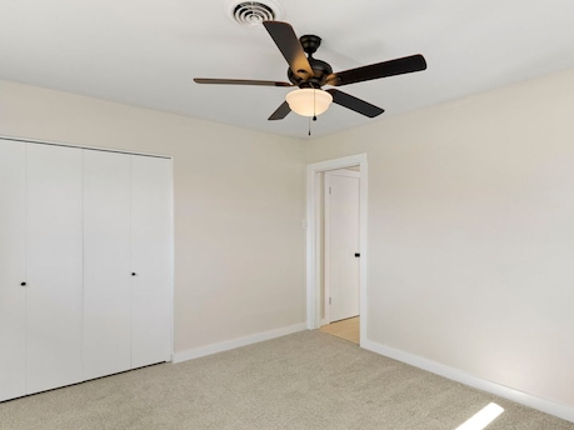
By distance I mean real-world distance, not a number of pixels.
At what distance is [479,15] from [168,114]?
8.89 feet

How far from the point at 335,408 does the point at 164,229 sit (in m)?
2.18

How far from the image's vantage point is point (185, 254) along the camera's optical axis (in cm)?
359

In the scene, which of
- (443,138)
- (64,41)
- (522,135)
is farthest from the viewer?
(443,138)

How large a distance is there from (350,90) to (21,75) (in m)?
2.35

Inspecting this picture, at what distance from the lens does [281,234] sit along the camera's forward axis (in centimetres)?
429

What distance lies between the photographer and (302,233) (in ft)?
14.7

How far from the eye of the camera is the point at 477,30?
1937 mm

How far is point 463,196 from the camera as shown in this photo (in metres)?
2.95

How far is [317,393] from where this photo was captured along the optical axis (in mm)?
2767

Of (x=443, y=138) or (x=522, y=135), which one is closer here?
(x=522, y=135)

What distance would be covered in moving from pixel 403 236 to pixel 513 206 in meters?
1.01

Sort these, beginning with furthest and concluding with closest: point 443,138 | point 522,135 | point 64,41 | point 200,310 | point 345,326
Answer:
point 345,326 → point 200,310 → point 443,138 → point 522,135 → point 64,41

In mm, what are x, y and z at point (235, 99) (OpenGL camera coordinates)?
(-419, 964, -3088)

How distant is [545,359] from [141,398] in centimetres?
295

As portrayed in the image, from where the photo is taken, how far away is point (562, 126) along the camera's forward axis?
2371 millimetres

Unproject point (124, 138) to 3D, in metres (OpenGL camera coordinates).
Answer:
(-1.42, 0.67, -3.29)

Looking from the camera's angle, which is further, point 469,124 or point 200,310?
point 200,310

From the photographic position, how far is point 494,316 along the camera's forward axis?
8.93ft

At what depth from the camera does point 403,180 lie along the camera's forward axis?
3.42 metres

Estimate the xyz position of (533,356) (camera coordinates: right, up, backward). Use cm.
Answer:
(177, -102, -249)

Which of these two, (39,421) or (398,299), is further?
(398,299)

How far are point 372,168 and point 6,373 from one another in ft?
11.5
